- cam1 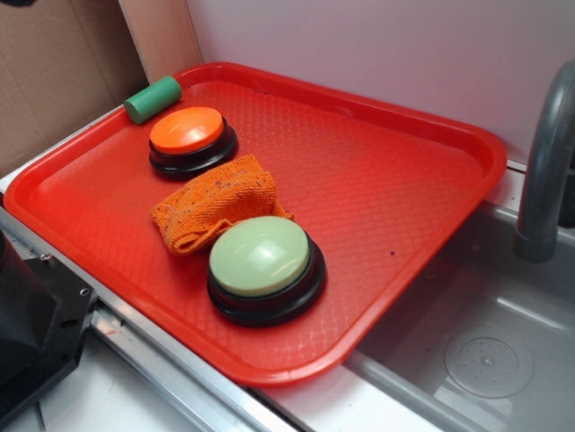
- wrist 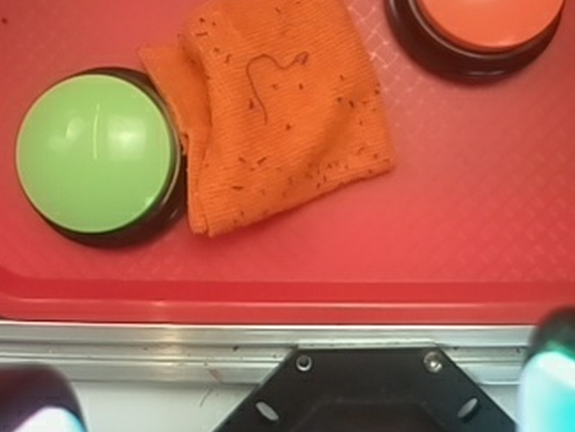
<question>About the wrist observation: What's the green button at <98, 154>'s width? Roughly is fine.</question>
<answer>7 cm or so.</answer>
